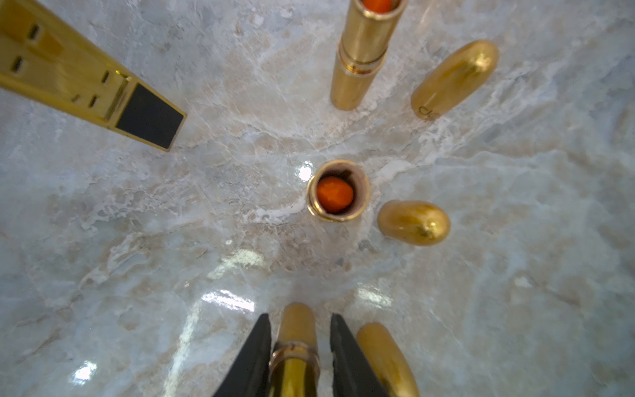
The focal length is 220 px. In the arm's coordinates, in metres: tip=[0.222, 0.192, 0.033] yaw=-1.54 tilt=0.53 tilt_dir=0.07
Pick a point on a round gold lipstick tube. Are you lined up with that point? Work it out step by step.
Round gold lipstick tube: at (295, 350)
Spot straight below the gripper: (305, 325)
Gap right in the picture ~ -0.002 m
Gap up in the picture ~ 0.002 m
Picture right, in the arm's axes = (cos(yaw), sin(yaw)) = (cos(-1.54), sin(-1.54)) = (0.031, -1.000)
Picture up, in the arm's axes = (-sin(yaw), cos(yaw)) = (1.000, 0.031)
Move = gap right * picture right + gap up * picture up = -0.002 * (0.031, -1.000) + 0.002 * (1.000, 0.031) = (0.002, 0.002) m
Goal = tip + move = (0.222, 0.192) + (0.002, 0.002) = (0.224, 0.194) m
Distance to move = sqrt(0.002**2 + 0.002**2) = 0.003 m
Lined up (within 0.02 m)? 0.003 < 0.02, so yes
